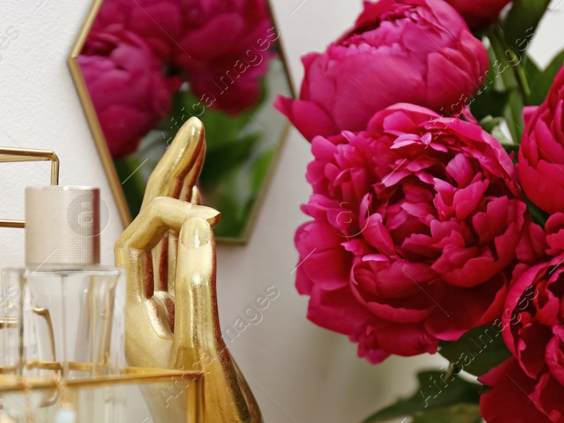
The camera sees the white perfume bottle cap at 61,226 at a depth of 57 cm.
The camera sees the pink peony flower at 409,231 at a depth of 66 cm.
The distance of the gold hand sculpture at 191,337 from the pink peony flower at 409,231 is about 12 cm.
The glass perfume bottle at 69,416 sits 52 cm from the camera.
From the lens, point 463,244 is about 64 cm away.
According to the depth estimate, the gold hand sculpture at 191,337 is 61 cm from the camera.
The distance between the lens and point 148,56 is 73 cm.
